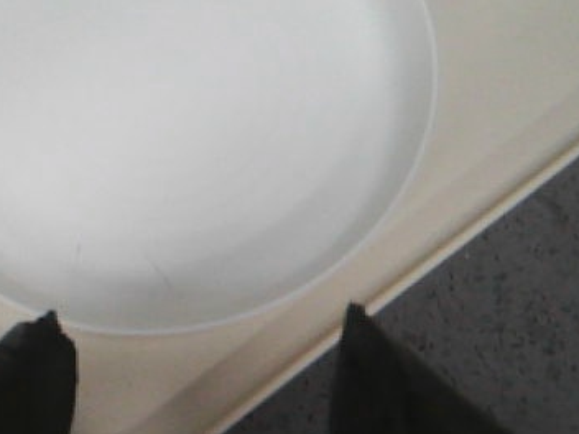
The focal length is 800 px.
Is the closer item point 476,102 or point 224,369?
point 224,369

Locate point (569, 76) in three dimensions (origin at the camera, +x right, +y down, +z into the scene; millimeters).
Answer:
(95, -48, 287)

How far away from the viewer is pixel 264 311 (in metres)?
0.257

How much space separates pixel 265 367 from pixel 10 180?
0.345 ft

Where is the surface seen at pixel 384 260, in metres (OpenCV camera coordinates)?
(0.030, 0.014, 0.263)

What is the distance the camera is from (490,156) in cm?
27.7

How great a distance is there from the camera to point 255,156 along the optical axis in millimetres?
272

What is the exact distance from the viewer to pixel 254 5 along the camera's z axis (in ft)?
0.949

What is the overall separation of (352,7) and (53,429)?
0.215 metres

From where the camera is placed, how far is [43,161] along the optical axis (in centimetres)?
26.6

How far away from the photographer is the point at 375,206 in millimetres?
257

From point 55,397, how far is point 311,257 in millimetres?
151

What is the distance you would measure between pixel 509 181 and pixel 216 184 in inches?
3.77

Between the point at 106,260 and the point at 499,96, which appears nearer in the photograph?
the point at 106,260

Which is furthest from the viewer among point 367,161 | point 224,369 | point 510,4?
point 510,4

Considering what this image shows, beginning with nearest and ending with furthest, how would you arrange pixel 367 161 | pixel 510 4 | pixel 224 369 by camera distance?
pixel 224 369 → pixel 367 161 → pixel 510 4

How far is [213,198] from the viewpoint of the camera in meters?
0.266

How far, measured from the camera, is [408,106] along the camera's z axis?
10.79 inches

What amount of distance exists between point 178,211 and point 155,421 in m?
0.067

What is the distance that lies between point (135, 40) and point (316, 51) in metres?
0.064

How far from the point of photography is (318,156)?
0.896 ft

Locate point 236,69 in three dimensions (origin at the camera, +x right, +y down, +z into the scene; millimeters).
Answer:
(-19, -52, 281)

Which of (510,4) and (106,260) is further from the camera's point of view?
(510,4)
